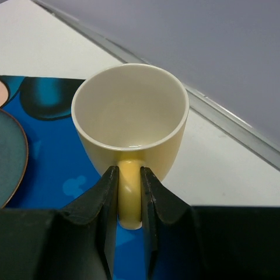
Between the handle near [130, 201] and the cup near [129, 111], what's closest to the camera? -> The handle
How far off is the spot at pixel [79, 206] from whoever took this picture? -> About 8.1 cm
Distance of the spot at pixel [113, 84] from camera < 40 cm? -> Yes
Tell me the distance between the camera and the spot at pixel [67, 70]. -> About 44.4 cm
In this image, which is closer: the spot at pixel [21, 203] or the spot at pixel [37, 136]? -> The spot at pixel [21, 203]
Could you check if the spot at pixel [150, 63] is closer to the camera than 30 cm? -> No
Does the spot at pixel [263, 122] lie beyond 25 cm of the camera? -> Yes
How far would I have to move to get from the handle near [130, 201] to the spot at pixel [79, 206] in a straight line? -> About 4.4 cm
